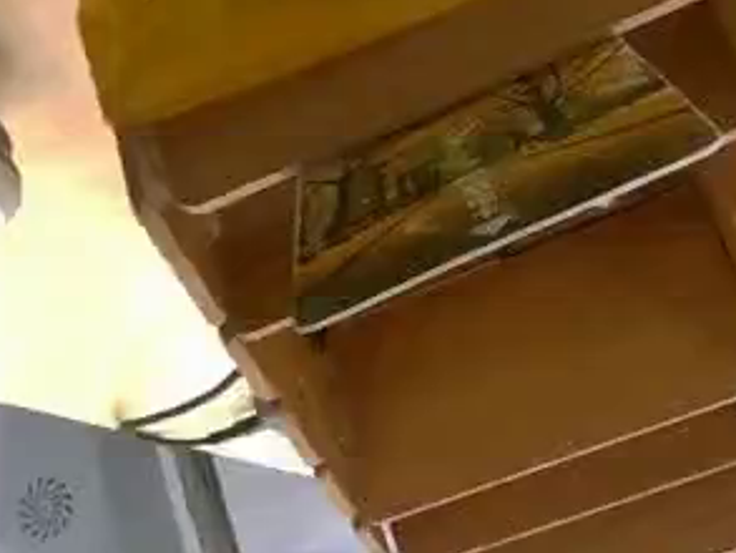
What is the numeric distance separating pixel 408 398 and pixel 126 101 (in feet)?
0.399

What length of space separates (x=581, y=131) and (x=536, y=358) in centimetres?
12.8

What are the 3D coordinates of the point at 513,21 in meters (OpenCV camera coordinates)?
(0.023, -0.041, 0.184)

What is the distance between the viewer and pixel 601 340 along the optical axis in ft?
0.896

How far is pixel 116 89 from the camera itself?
0.643 feet

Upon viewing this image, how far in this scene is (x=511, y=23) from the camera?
184 mm

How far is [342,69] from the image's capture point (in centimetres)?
19.1

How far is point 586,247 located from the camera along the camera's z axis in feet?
0.946

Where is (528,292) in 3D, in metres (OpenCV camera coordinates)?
(0.041, 0.005, 0.288)

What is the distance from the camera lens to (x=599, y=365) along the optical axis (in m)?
0.270

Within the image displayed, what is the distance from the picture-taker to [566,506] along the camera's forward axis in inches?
11.34

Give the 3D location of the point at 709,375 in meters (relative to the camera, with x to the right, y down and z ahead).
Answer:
(0.078, 0.024, 0.258)

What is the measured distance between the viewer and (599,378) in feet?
0.880

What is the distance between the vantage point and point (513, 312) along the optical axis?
286 millimetres
